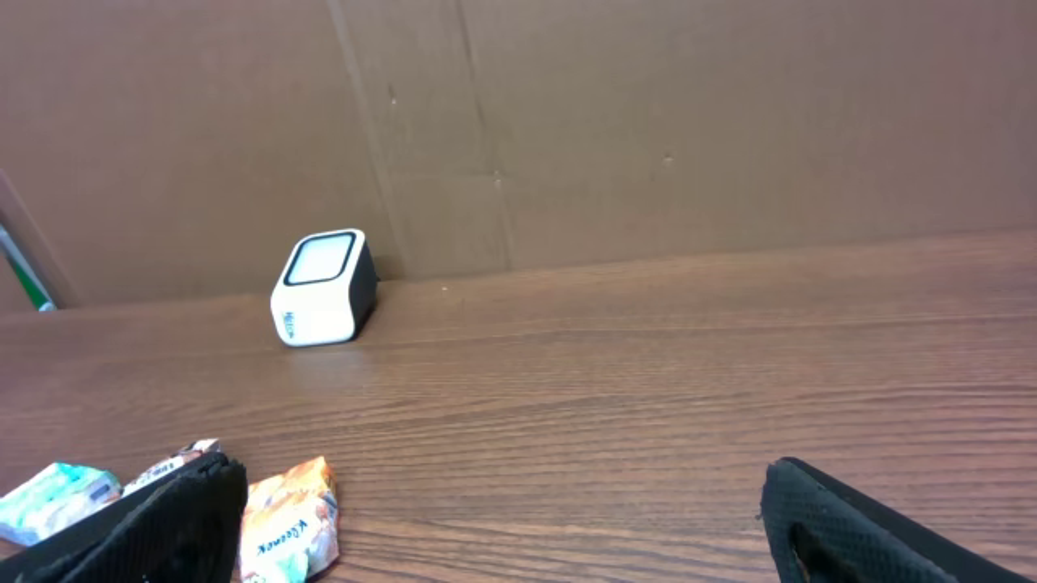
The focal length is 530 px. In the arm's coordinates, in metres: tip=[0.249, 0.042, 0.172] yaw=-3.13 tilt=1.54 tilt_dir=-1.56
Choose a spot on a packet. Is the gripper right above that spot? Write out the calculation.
Packet: at (289, 520)
Spot straight below the gripper: below the picture
Offset right in the picture ~ -0.161 m
Offset up in the picture ~ 0.143 m
Picture right, in the arm's axes = (cos(yaw), sin(yaw)) = (cos(-3.13), sin(-3.13)) = (-1.000, -0.012)
Picture up, in the arm's axes = (-sin(yaw), cos(yaw)) = (0.012, -1.000)
Move = offset right * picture right + offset up * picture up = -0.161 * (-1.000, -0.012) + 0.143 * (0.012, -1.000) = (0.163, -0.141) m
Goal = tip + move = (0.249, 0.042) + (0.163, -0.141) = (0.412, -0.099) m
Length of the move = sqrt(0.163**2 + (-0.141)**2) = 0.216 m
Lined up (within 0.02 m)? 0.216 >= 0.02, so no
